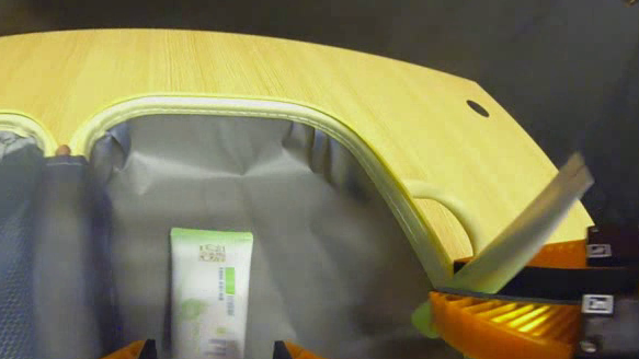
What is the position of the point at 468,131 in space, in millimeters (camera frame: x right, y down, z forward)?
(265, -94, 572)

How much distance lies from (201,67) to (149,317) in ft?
1.23

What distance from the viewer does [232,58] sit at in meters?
0.47

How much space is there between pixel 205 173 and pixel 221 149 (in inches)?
1.14

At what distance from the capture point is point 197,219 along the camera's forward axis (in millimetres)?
257

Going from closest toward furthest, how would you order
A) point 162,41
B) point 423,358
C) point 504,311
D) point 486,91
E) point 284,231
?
point 504,311 < point 423,358 < point 284,231 < point 162,41 < point 486,91

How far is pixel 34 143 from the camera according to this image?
0.18 meters

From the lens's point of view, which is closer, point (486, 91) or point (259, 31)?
point (259, 31)

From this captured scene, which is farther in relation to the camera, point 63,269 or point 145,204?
point 145,204

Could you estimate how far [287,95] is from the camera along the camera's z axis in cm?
44.1

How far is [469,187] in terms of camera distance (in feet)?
1.47

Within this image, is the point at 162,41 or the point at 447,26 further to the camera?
the point at 447,26

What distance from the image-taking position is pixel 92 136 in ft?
0.69

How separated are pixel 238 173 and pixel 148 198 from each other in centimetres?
8.9

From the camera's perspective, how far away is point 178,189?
27.3cm

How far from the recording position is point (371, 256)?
26.3cm

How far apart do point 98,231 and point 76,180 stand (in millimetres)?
36

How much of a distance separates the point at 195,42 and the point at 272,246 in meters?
0.40

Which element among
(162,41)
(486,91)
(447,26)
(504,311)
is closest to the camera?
(504,311)

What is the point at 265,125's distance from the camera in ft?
0.98

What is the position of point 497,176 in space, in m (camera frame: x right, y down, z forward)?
(0.288, -0.009, 0.511)

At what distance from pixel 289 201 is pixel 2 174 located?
23.1 centimetres

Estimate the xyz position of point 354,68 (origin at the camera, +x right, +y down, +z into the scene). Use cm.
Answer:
(6.9, -21.2, 57.2)
